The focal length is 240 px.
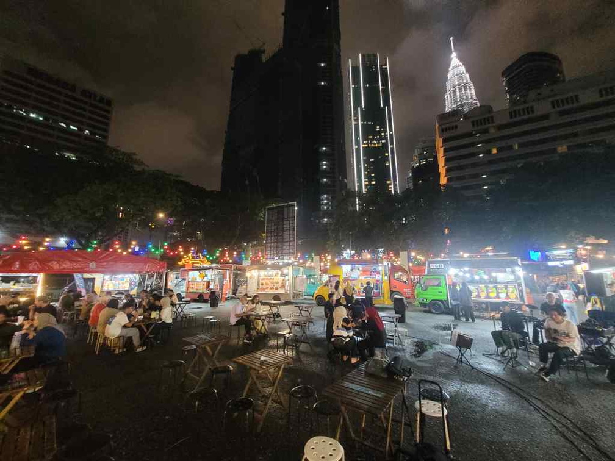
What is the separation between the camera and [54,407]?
3.52 meters

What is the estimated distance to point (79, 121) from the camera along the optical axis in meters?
55.8

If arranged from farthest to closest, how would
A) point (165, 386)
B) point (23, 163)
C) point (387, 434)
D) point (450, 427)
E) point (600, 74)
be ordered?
point (600, 74) > point (23, 163) > point (165, 386) > point (450, 427) > point (387, 434)

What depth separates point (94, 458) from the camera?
226 centimetres

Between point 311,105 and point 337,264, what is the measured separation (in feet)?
161

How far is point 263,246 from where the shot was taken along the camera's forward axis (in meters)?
31.8

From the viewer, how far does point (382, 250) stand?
1169 inches

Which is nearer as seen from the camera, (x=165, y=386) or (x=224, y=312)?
(x=165, y=386)

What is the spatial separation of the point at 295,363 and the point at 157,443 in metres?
3.68

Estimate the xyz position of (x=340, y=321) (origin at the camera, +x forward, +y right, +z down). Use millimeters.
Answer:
(6672, 899, 2512)

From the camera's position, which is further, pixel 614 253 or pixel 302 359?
pixel 614 253

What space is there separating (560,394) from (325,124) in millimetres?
58722

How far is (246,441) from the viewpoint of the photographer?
3.40 metres

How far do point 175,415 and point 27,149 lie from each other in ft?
79.2

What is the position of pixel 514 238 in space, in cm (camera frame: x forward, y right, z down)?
(1858, 1588, 63)

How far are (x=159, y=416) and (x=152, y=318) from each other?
534 cm

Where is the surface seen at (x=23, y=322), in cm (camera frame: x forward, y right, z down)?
(655, -767, 248)

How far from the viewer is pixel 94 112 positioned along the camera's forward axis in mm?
57875

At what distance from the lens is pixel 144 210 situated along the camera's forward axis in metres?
18.8

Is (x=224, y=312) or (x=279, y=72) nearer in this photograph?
(x=224, y=312)

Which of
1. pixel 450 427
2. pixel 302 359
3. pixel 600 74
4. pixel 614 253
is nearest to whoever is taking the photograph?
pixel 450 427

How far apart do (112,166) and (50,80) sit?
59.9m

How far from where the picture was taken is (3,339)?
6.00 m
